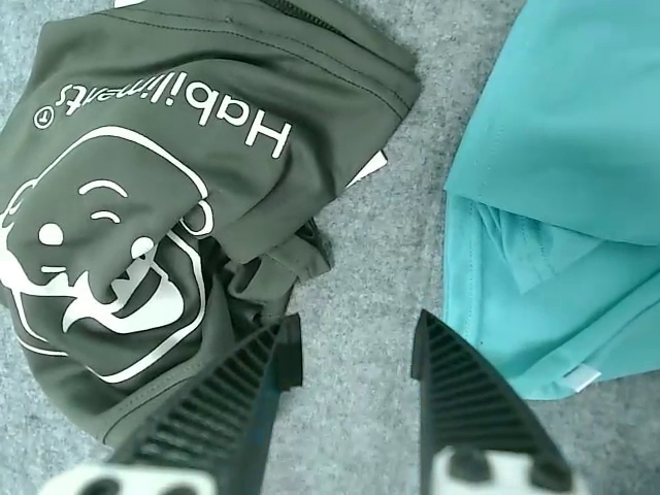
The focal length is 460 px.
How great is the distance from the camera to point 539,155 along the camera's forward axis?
0.23m

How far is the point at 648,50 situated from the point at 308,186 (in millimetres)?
178

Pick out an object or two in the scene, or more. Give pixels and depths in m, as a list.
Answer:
- teal shirt (557,206): 0.232 m
- dark olive shirt (156,175): 0.205 m

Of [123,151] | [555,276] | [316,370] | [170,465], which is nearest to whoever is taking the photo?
[170,465]

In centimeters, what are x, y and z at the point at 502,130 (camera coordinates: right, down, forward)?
(8.8, -6.0, 23.6)

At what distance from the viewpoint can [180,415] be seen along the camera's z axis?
9.1cm

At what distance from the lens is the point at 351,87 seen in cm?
22.7

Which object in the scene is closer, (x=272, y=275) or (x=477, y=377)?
(x=477, y=377)

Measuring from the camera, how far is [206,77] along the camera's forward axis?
0.22 meters

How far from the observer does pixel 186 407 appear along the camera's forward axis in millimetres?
93

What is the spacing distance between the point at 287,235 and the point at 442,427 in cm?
16.2

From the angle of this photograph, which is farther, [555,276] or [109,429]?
[555,276]

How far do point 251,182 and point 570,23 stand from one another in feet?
0.57

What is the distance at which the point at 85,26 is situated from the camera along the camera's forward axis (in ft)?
0.78

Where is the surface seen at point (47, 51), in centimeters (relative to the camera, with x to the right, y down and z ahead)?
(-14.8, -10.4, 24.6)

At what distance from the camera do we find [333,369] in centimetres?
26.0

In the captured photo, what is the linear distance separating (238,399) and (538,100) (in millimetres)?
213

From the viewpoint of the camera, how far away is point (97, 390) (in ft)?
0.76
